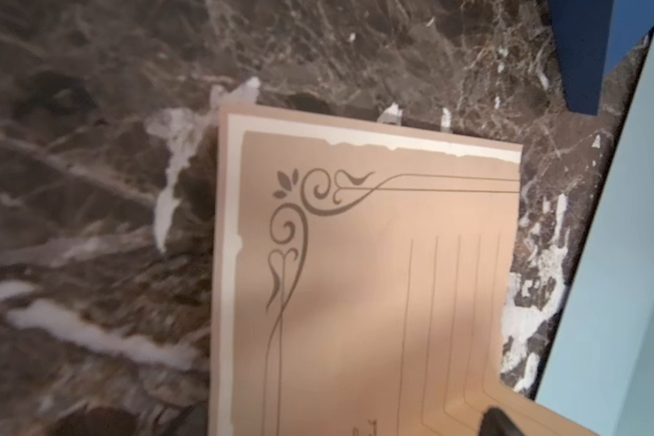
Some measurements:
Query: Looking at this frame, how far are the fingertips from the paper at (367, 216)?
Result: 5.2cm in a straight line.
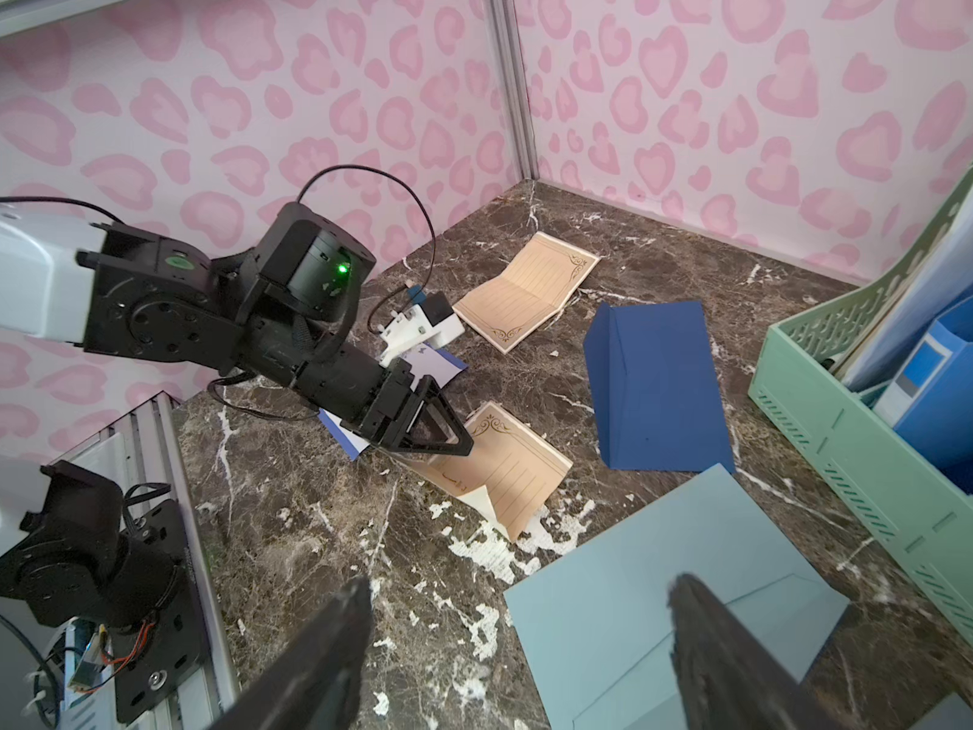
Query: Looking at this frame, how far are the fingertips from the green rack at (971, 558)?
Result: 31.7cm in a straight line.
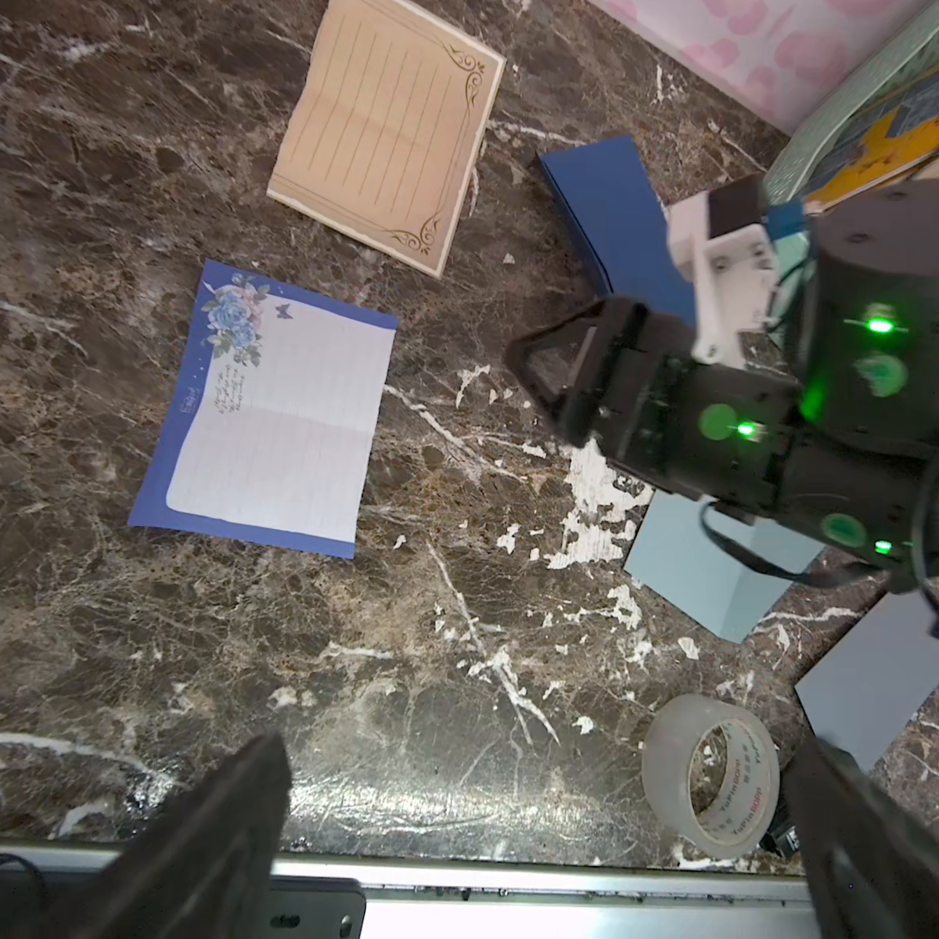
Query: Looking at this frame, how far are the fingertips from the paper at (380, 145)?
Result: 43.3cm in a straight line.
